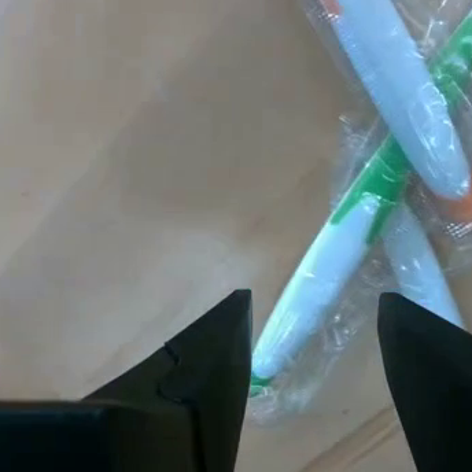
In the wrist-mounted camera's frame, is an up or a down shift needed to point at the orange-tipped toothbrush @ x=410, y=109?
up
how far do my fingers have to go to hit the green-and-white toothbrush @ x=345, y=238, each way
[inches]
0.3 inches to the right, then 0.6 inches up, then 0.7 inches forward
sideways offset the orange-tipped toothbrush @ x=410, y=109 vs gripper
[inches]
0.9 inches to the right
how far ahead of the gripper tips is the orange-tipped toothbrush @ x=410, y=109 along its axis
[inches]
about 0.5 inches
